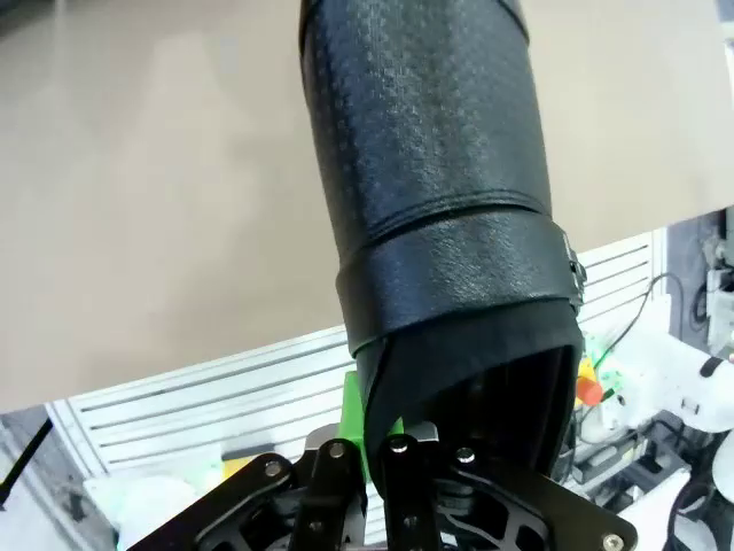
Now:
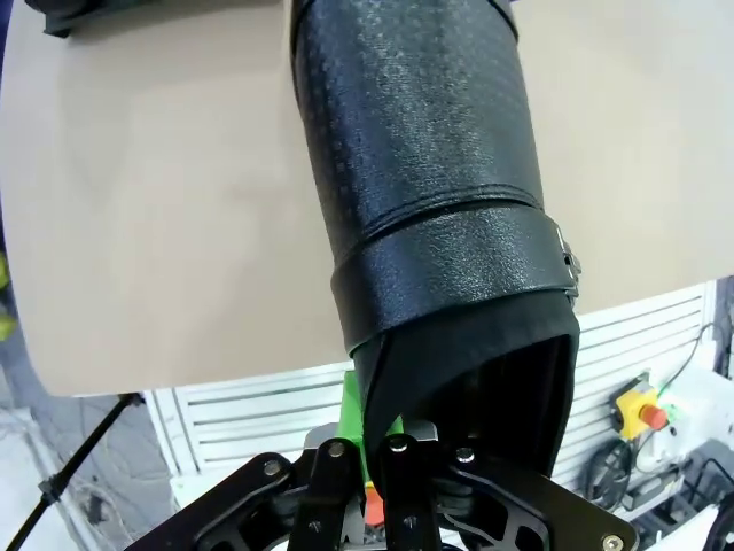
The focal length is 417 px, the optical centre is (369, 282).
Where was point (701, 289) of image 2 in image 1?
[647, 238]
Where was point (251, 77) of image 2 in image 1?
[39, 97]
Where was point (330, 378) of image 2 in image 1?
[202, 375]
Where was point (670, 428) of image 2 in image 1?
[617, 397]
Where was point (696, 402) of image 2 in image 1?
[644, 369]
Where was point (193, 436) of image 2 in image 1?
[93, 440]
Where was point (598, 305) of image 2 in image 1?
hidden
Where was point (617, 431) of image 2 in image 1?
hidden
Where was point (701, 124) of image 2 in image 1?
[617, 45]
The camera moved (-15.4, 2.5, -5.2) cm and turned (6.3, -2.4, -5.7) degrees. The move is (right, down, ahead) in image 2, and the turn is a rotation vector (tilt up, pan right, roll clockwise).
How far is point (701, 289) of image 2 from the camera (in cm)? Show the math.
In image 1: (647, 238)
Lens distortion: too large to triangulate
Estimated depth ≈ 65.6 cm
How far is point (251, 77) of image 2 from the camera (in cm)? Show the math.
In image 1: (39, 97)
Lens distortion: too large to triangulate
Estimated depth ≈ 33.3 cm
